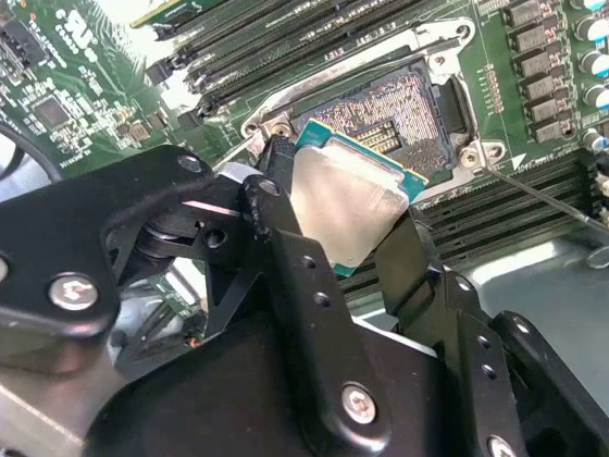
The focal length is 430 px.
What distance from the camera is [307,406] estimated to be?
6.2 cm

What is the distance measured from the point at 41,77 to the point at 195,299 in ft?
0.432

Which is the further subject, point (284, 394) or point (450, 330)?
point (450, 330)

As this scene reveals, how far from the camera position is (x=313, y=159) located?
0.136 metres

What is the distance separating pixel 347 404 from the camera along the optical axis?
0.200 ft

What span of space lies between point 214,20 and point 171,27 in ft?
0.054

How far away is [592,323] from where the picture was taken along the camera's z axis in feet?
0.593

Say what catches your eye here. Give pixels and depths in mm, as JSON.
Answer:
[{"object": "cpu", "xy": [350, 196], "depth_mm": 143}]

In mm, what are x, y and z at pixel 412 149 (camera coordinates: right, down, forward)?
(48, -35, 189)

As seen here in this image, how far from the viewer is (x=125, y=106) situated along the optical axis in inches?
7.23

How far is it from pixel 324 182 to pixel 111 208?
7.5cm

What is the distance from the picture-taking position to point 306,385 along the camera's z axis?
6.3 cm

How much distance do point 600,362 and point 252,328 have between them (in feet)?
0.526

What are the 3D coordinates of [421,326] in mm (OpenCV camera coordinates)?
(30, 26, 112)

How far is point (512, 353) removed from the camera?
10.6 centimetres

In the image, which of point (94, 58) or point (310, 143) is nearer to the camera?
point (310, 143)

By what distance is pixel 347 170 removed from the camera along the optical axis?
13.9 cm

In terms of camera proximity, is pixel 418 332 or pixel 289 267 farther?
pixel 418 332
